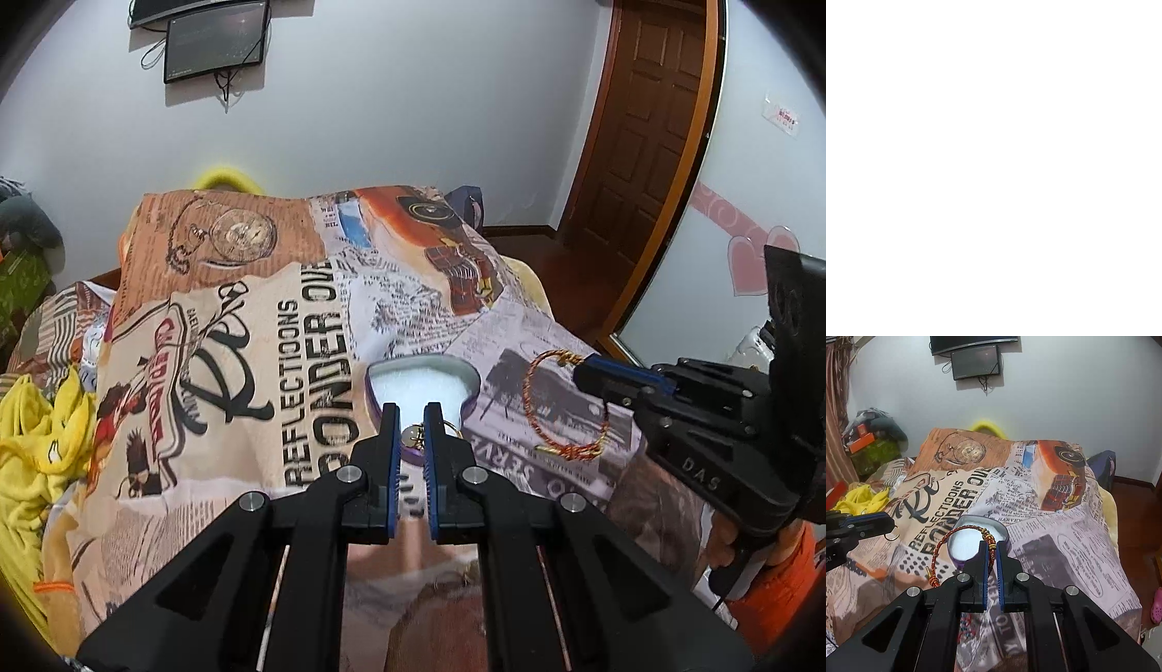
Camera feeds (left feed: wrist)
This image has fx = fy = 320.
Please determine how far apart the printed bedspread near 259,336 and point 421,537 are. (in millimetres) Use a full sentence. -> Taking depth into account, the printed bedspread near 259,336 and point 421,537 are 246 mm apart.
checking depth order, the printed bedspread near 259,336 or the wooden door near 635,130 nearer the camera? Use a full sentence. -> For the printed bedspread near 259,336 versus the wooden door near 635,130, closer to the camera is the printed bedspread.
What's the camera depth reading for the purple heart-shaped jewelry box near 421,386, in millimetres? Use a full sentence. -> The depth of the purple heart-shaped jewelry box near 421,386 is 274 mm.
